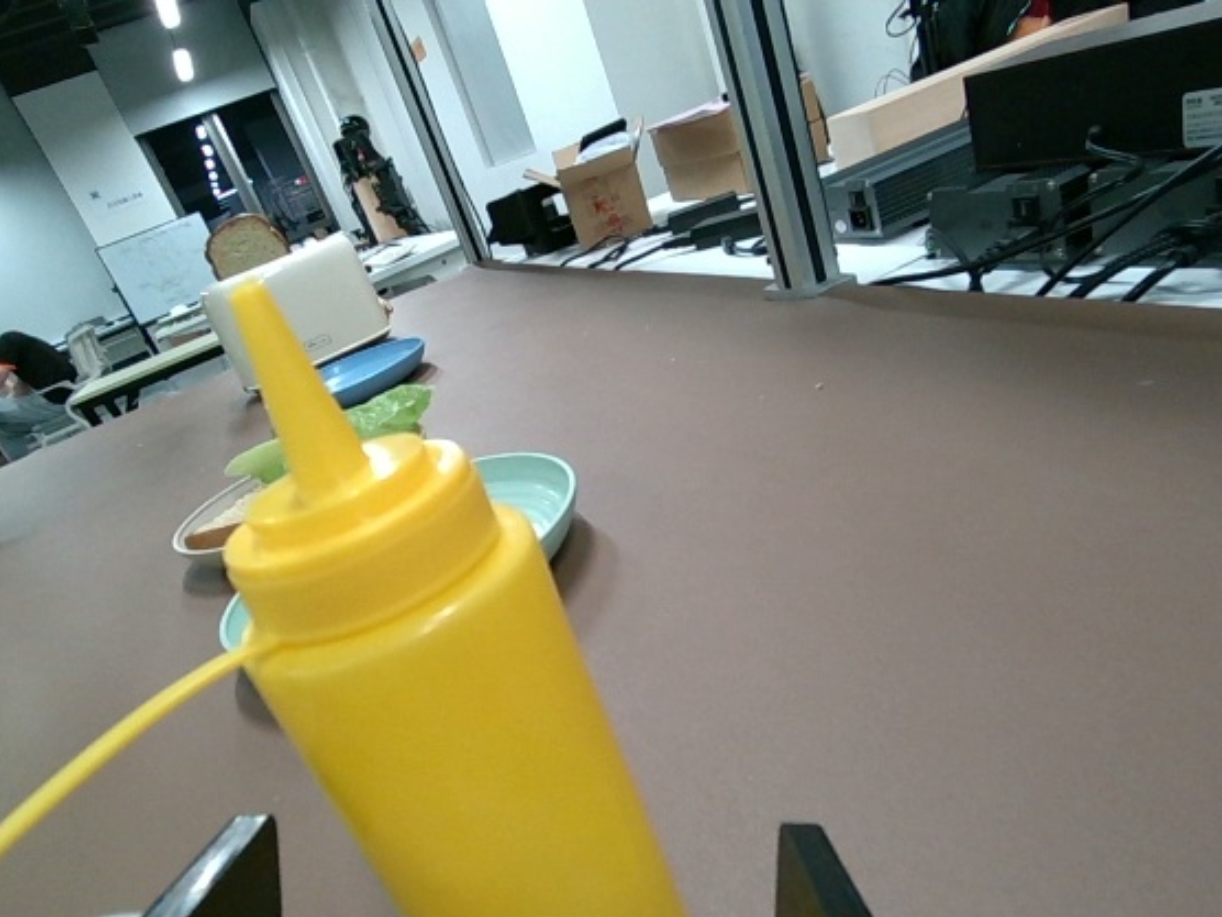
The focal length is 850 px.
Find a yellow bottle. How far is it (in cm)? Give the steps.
Position in the image: (423, 676)
Opposite edges: (297, 746), (572, 636)
Size in pixels = √((572 - 297)² + (746 - 636)²) = 296 px
True size ≈ 4.2 cm
Depth = focal length × true size / size in pixels = 850 × 4.2 / 296 = 12.1 cm
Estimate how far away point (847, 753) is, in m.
0.25
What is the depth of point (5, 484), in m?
1.34
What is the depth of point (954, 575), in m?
0.31
